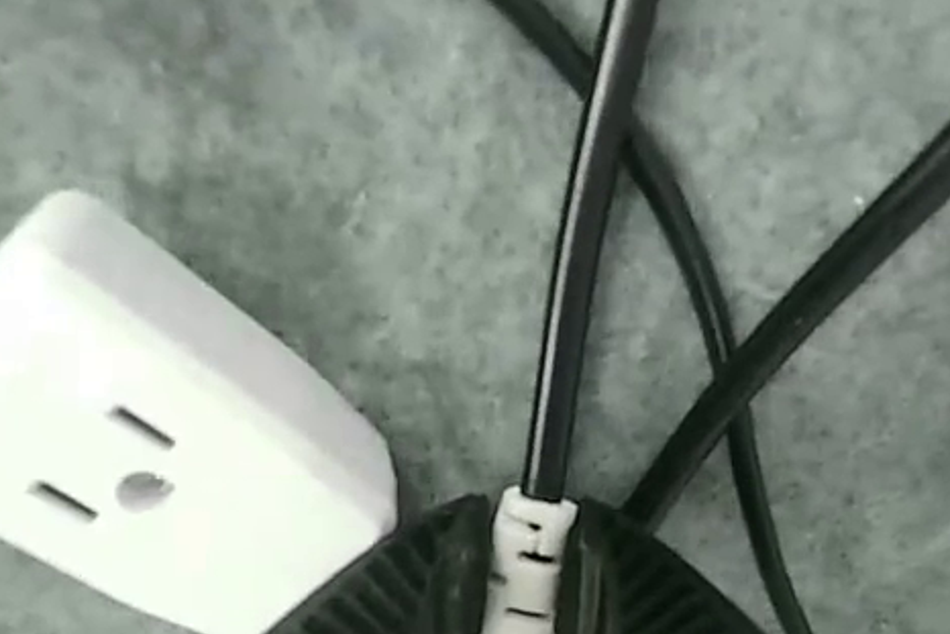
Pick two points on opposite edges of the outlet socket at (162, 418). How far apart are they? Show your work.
True size ~ 3.7 cm
Edge pixels: (49, 564), (244, 315)
Size in pixels = sqrt((244 - 49)**2 + (564 - 315)**2) = 316 px
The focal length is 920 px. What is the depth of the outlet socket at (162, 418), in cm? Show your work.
Depth = focal length * true size / size in pixels = 920 * 3.7 / 316 = 10.8 cm
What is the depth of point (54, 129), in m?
0.111
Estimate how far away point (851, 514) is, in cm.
13.0
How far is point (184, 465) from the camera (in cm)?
10.6
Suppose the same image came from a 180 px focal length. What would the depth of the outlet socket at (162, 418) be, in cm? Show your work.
Depth = focal length * true size / size in pixels = 180 * 3.7 / 316 = 2.1 cm
